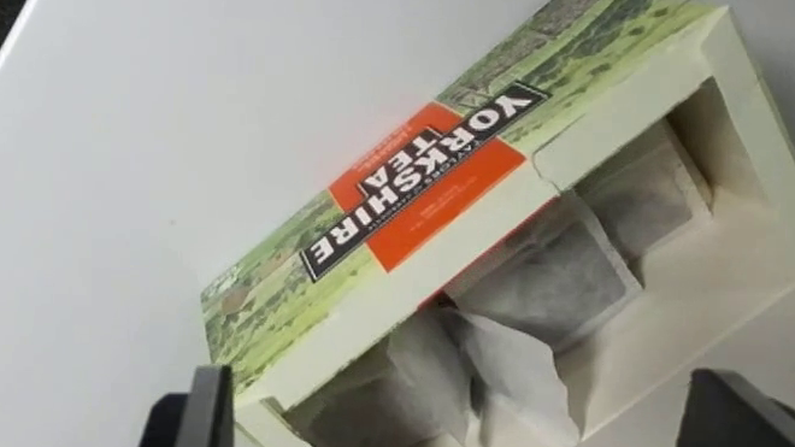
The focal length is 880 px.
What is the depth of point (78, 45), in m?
0.388
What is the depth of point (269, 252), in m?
0.429
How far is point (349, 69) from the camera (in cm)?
41.8
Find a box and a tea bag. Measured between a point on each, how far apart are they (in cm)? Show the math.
Box: pixel (622, 75), depth: about 32.6 cm
Tea bag: pixel (552, 282), depth: about 42.0 cm
Gap across the image: about 7.5 cm
Depth gap = 42.0 - 32.6 = 9.4 cm
Distance = sqrt(gap across the image^2 + depth gap^2) = sqrt(7.5^2 + 9.4^2) = 12.0 cm
